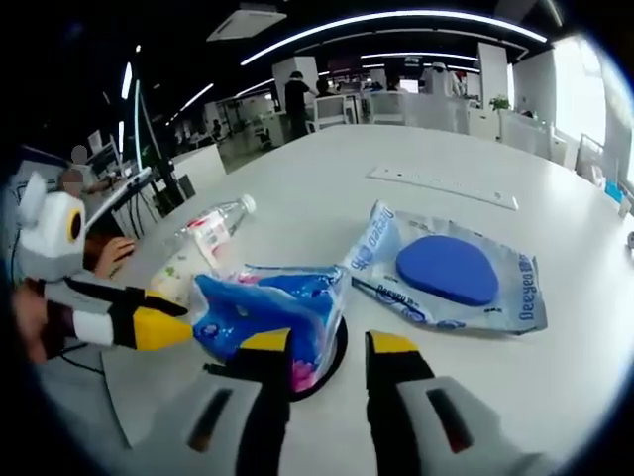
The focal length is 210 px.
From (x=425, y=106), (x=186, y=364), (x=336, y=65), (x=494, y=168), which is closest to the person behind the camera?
(x=186, y=364)

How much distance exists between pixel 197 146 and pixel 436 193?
608.5cm

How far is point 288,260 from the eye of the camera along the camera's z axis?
0.24 m

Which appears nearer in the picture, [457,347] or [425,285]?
[457,347]

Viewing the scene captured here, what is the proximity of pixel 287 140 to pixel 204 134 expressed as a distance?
2816mm

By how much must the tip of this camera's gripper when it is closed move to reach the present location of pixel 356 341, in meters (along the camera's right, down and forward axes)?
(0.014, 0.027, 0.027)

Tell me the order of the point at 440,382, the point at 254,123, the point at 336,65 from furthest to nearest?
the point at 254,123 → the point at 336,65 → the point at 440,382

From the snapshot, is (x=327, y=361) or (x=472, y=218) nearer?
(x=327, y=361)

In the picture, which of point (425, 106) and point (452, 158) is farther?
point (425, 106)

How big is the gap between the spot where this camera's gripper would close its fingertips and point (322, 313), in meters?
0.02

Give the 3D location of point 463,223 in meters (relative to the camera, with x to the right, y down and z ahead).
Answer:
(0.189, -0.024, 0.241)

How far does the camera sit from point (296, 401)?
0.12 m

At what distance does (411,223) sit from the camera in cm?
23.1

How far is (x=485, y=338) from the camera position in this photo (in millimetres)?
124

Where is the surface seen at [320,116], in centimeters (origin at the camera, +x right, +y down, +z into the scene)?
(-6.7, -160.8, 234.5)

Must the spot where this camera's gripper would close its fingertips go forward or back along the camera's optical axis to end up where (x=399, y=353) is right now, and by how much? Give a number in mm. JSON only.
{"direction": "back", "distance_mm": 51}

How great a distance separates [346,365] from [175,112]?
634.6 cm

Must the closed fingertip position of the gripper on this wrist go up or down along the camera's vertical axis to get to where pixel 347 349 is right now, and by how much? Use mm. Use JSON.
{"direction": "down", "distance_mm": 32}

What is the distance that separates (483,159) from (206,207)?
72.7 centimetres

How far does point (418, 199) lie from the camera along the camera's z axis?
29.9 cm

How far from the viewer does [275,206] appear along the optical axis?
0.35 metres

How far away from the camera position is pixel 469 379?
10.4 cm

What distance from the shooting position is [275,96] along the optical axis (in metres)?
4.84

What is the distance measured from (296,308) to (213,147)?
6.717ft

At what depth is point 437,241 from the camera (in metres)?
0.20

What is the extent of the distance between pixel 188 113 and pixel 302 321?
6.33m

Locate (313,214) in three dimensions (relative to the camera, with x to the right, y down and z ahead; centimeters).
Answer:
(-1.8, -4.0, 31.1)
